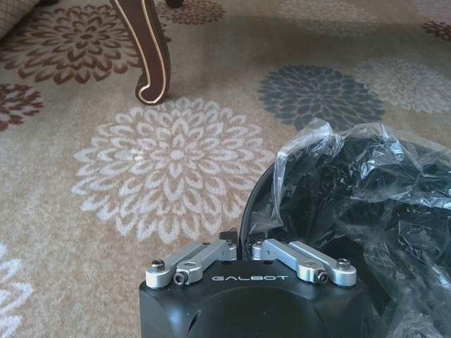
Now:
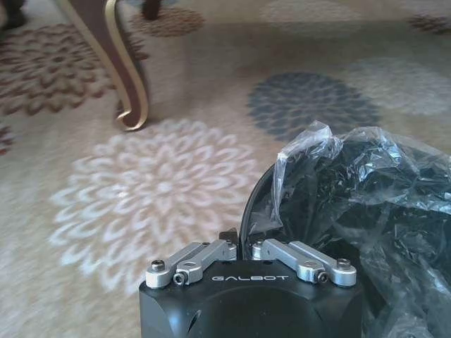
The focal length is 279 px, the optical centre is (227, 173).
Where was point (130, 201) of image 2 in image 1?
[145, 164]
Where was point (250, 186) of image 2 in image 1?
[255, 161]
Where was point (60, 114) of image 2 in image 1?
[86, 85]
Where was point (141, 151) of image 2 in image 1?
[158, 122]
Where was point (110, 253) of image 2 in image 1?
[125, 205]
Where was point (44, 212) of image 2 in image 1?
[68, 166]
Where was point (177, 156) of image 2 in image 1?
[190, 129]
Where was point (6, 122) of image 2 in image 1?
[36, 88]
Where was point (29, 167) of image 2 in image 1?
[56, 127]
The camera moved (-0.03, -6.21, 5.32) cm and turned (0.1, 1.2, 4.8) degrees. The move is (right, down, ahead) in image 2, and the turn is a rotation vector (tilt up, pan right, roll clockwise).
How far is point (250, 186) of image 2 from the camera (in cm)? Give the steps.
Same point in image 1: (255, 161)
Lens distortion: small
Without the rotation = (255, 161) rotated by (-0.1, -1.2, -4.8) degrees = (248, 159)
Parallax in y = 159 - 186 = -27 px
Pixels from centre = 159 - 173 = -14 px
Depth = (focal length · move down - pixels from centre · move ahead) / parallax = (279 · (-6.21) - (-14) · 5.32) / (-27) = (-1732.59 - (-74.48)) / (-27) = -1658.11 / (-27) = 61.4 cm
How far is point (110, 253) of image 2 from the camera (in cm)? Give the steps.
Same point in image 1: (125, 205)
Lens distortion: small
Without the rotation = (125, 205) rotated by (-0.1, -1.2, -4.8) degrees = (121, 214)
Parallax in y = 214 - 253 = -39 px
Pixels from centre = 214 - 173 = 41 px
Depth = (focal length · move down - pixels from centre · move ahead) / parallax = (279 · (-6.21) - 41 · 5.32) / (-39) = (-1732.59 - 218.12) / (-39) = -1950.71 / (-39) = 50.0 cm
